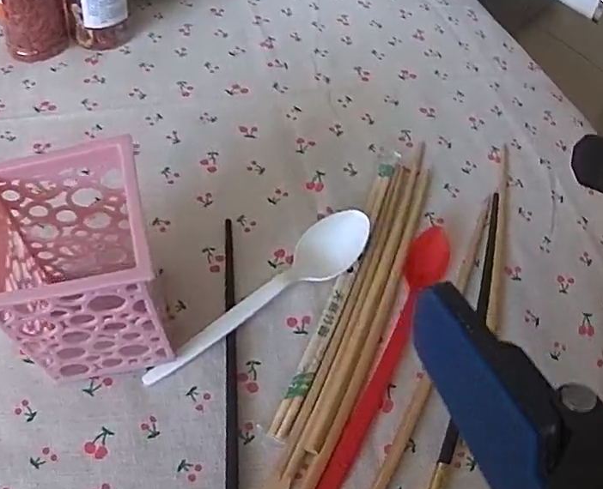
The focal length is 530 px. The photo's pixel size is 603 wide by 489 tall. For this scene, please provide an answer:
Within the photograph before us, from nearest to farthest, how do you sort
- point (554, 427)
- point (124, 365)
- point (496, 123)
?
point (554, 427) < point (124, 365) < point (496, 123)

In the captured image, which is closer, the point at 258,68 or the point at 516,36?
the point at 258,68

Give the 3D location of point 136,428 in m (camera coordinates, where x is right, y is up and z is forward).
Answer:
(-0.079, -0.098, 0.253)

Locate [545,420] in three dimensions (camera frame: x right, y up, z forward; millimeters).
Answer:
(40, -30, 77)

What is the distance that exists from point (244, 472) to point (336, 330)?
9.3 cm

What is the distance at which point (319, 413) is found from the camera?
0.880ft

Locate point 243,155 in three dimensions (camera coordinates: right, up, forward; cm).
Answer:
(-4.0, 6.2, 36.3)

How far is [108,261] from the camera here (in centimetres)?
28.1

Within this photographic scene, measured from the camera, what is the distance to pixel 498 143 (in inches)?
15.88

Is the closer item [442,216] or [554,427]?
[554,427]

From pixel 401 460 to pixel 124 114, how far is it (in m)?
0.299

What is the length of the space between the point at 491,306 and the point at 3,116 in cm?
37.0

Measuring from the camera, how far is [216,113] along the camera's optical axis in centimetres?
38.0

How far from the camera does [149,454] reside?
0.246 m

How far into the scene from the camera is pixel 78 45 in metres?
0.399

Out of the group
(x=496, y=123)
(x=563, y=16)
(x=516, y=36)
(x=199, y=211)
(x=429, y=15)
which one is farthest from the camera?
(x=563, y=16)

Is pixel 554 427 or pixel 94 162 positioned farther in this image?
pixel 94 162

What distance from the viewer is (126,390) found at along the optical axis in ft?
0.861

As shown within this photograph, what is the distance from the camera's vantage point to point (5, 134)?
337mm

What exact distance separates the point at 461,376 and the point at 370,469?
0.184 meters

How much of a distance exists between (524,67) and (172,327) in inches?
15.89

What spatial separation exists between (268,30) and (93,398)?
34.1 centimetres

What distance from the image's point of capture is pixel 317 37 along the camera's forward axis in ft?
1.464
